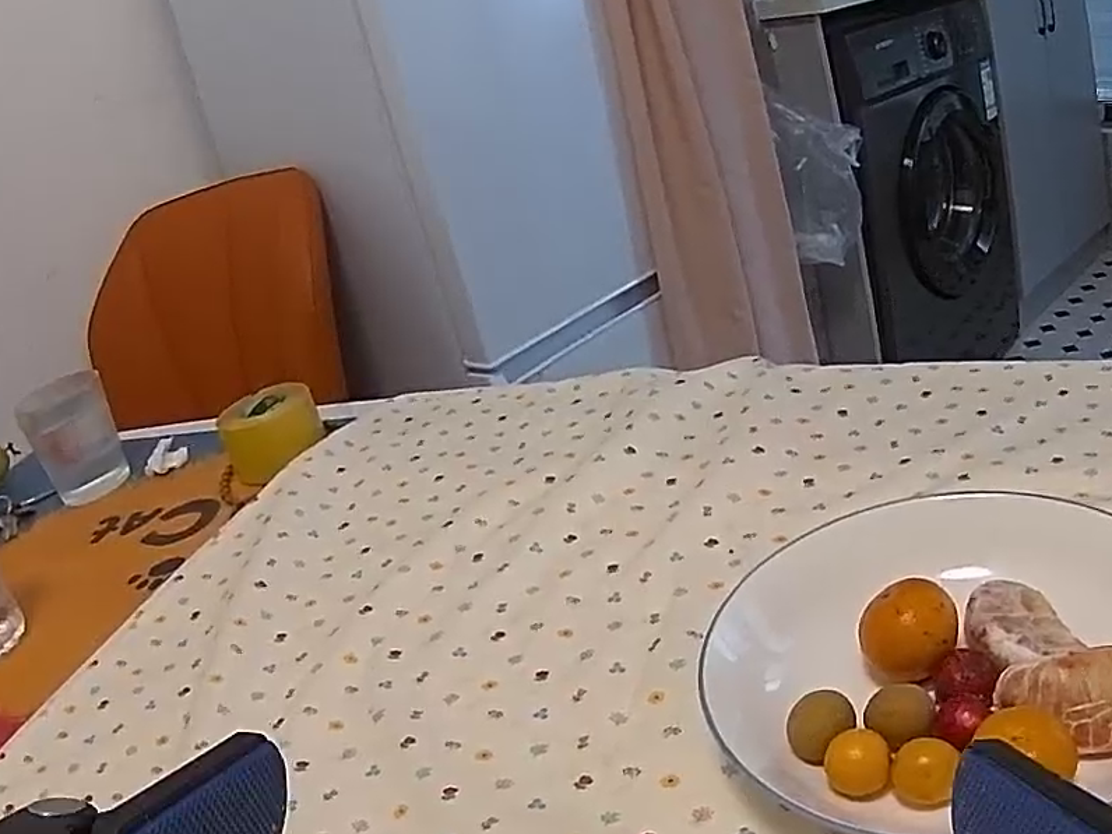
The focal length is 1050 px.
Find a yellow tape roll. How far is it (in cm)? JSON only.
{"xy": [270, 426], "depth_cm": 75.4}
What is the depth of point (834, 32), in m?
1.637
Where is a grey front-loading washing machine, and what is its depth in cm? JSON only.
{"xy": [914, 80], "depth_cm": 181.2}
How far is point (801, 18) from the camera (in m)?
1.616
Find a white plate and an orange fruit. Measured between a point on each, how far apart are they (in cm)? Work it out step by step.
White plate: at (781, 634), depth ≈ 43.3 cm
Orange fruit: at (905, 629), depth ≈ 39.8 cm
Difference in the image plane ≈ 4.5 cm
Depth difference = 43.3 - 39.8 = 3.5 cm
Total distance = √(difference in the image plane² + depth difference²) = √(4.5² + 3.5²) = 5.7 cm
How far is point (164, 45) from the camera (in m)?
1.383
